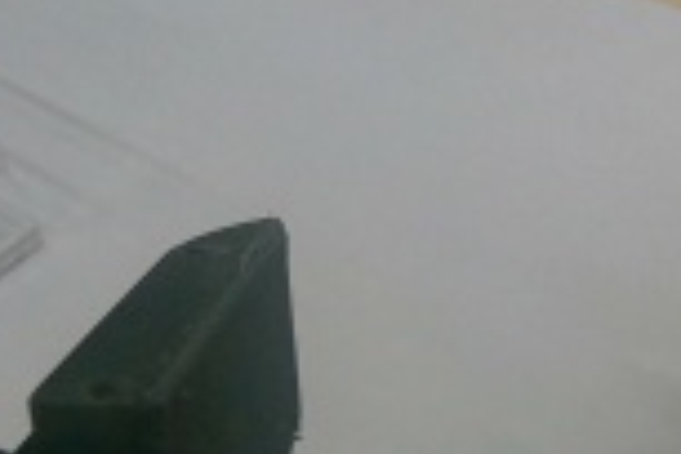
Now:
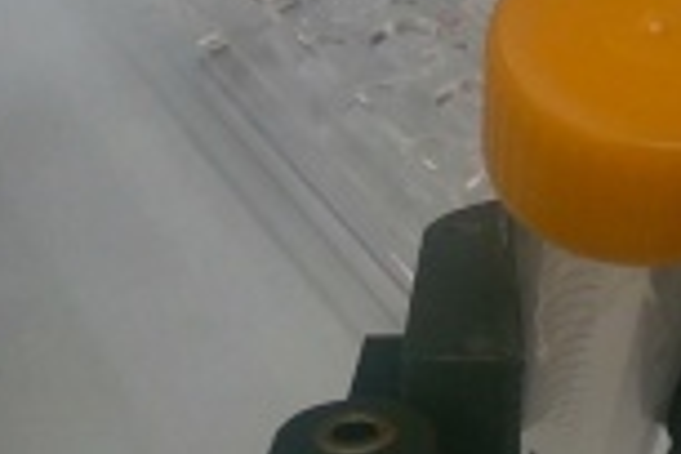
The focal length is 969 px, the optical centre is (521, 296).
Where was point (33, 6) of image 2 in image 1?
out of view
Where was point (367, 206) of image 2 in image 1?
out of view
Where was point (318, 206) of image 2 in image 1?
out of view
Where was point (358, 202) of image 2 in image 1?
out of view
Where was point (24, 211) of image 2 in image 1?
out of view
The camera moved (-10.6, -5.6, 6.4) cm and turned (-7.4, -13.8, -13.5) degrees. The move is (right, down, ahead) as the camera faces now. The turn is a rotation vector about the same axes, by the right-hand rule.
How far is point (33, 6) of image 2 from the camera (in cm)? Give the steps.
In image 1: out of view, so can't triangulate
Depth by eye ~ 32.1 cm
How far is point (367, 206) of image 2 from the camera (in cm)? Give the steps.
In image 1: out of view, so can't triangulate
Depth by eye ~ 26.5 cm
